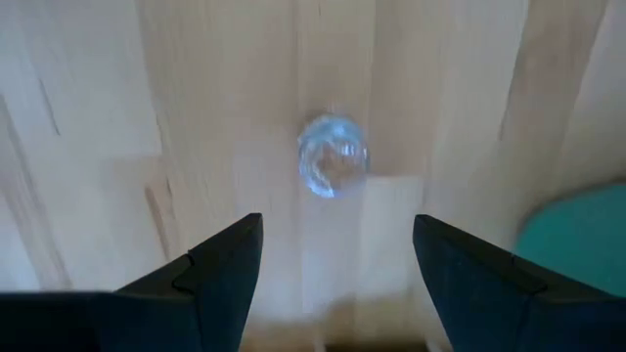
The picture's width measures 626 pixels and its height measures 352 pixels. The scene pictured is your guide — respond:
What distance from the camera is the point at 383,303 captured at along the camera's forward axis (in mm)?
276

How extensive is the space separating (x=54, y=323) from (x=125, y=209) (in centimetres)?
22.8

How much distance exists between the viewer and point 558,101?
0.213 metres

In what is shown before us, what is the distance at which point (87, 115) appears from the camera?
207 millimetres

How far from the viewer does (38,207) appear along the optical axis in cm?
23.2

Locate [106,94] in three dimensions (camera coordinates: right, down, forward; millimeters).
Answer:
(-132, -52, 203)

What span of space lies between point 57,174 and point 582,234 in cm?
35.9

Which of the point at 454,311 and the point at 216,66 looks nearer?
the point at 454,311

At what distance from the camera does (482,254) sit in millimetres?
74

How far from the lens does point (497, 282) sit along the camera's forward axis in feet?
0.217

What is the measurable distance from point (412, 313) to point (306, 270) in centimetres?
10.6

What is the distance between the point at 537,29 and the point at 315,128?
0.153 meters

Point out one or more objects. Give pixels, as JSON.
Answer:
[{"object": "small clear-capped jar", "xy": [333, 155]}]

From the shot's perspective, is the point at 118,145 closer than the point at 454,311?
No

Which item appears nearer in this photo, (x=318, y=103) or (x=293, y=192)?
(x=318, y=103)

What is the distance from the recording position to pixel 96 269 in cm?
25.4

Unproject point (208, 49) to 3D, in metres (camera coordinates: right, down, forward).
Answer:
(-0.063, -0.077, 0.195)

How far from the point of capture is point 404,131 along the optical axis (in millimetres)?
218
